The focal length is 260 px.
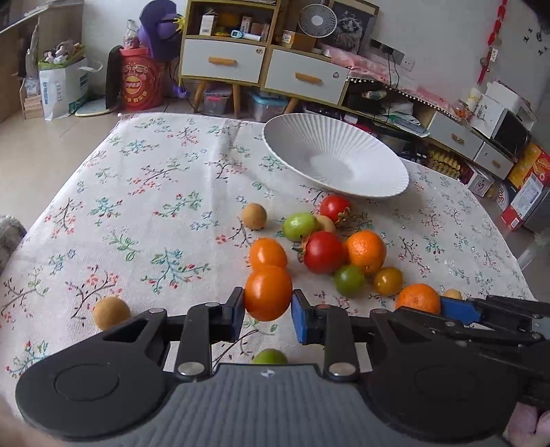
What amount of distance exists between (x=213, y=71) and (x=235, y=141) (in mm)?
864

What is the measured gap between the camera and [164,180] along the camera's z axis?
0.274m

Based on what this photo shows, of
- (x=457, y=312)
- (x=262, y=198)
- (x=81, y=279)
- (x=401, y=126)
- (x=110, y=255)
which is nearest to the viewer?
(x=457, y=312)

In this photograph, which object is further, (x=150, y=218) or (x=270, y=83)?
(x=270, y=83)

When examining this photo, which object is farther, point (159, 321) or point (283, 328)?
point (283, 328)

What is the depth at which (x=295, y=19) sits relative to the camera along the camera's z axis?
2.858 ft

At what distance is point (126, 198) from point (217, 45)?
996mm

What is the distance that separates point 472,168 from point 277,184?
1724mm

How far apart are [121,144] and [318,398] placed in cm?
38.1

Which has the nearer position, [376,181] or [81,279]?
[81,279]

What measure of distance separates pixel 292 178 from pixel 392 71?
3.769 feet

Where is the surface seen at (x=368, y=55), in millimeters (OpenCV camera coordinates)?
(562, -994, 1082)

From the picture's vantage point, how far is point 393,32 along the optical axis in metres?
0.954

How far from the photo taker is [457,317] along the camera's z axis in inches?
5.76

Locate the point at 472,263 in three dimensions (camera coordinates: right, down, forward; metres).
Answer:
(0.307, 0.043, 0.290)

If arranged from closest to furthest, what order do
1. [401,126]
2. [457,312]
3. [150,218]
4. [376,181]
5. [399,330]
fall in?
[399,330] < [457,312] < [150,218] < [376,181] < [401,126]

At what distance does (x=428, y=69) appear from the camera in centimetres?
107.5

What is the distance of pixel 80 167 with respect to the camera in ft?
0.886

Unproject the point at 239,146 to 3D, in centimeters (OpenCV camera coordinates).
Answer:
(-3.9, -12.7, 35.2)

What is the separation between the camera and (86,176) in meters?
0.253

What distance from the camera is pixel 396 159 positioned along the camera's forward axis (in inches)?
13.45

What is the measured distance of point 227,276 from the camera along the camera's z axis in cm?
20.9

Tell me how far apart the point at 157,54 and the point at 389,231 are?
4.026 ft
